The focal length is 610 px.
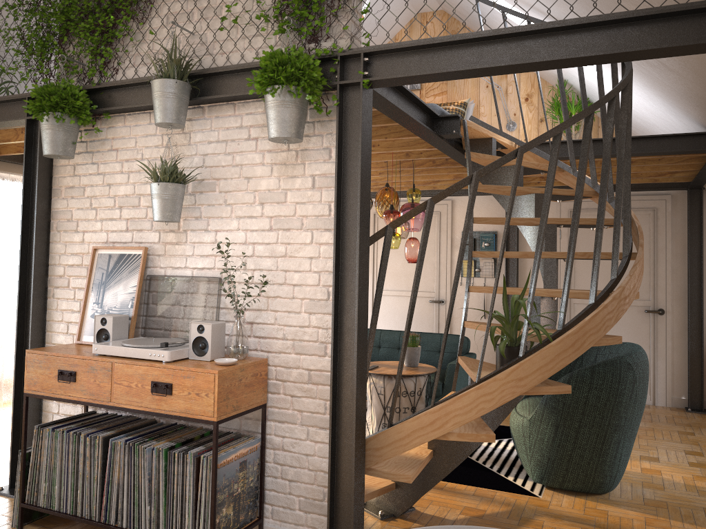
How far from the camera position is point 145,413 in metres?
2.95

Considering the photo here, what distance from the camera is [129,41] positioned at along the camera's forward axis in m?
3.69

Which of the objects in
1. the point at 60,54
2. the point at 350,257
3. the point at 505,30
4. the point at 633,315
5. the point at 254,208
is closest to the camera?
the point at 505,30

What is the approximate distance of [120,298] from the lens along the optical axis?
3.53m

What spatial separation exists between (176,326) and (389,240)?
1.30m

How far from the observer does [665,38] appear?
2.48 m

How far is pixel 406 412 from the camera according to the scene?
4824 millimetres

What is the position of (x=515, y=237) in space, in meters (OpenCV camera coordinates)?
(1.94, -0.01, 7.28)

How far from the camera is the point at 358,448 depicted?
293 centimetres

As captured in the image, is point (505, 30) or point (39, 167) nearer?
point (505, 30)

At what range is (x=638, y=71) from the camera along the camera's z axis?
14.7 ft

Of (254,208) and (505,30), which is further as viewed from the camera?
(254,208)

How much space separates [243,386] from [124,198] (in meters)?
1.45

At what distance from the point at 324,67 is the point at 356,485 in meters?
2.06

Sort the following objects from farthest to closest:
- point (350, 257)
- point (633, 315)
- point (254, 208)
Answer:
1. point (633, 315)
2. point (254, 208)
3. point (350, 257)

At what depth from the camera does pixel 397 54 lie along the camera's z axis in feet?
9.70

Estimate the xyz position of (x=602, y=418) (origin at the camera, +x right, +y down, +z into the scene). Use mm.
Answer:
(1565, 1128, 3826)

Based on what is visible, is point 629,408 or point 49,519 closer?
point 49,519

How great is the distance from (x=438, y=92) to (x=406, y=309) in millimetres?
2814

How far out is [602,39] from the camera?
8.47 feet

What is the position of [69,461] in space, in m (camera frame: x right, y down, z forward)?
(-1.46, 1.15, 3.16)

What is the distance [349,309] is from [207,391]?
30.1 inches

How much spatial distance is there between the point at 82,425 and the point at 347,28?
2.50 meters
